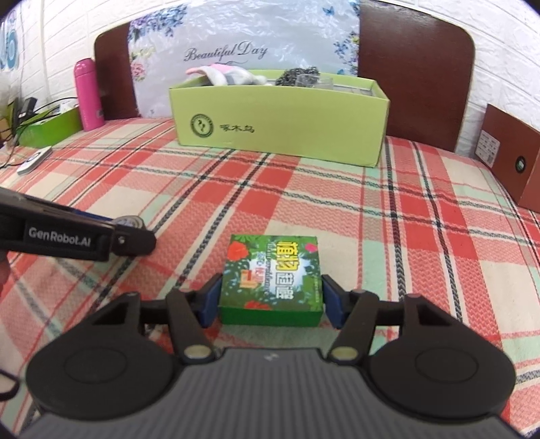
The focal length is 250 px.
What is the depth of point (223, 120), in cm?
29.5
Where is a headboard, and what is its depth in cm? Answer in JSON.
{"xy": [415, 74], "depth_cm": 31.1}
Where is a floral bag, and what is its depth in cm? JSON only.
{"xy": [243, 51], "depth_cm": 37.1}
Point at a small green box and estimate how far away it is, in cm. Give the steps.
Position in the image: (272, 280)
Edge pixels: (223, 278), (322, 282)
Span in the image = sqrt((322 - 223)^2 + (282 - 278)^2) = 99 px
Real span ≈ 5.3 cm
Depth = focal length * real span / span in the image = 250 * 5.3 / 99 = 13.4 cm
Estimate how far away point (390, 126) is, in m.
0.379
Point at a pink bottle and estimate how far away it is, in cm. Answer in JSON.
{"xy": [88, 95], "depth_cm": 44.2}
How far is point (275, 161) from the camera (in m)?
0.293
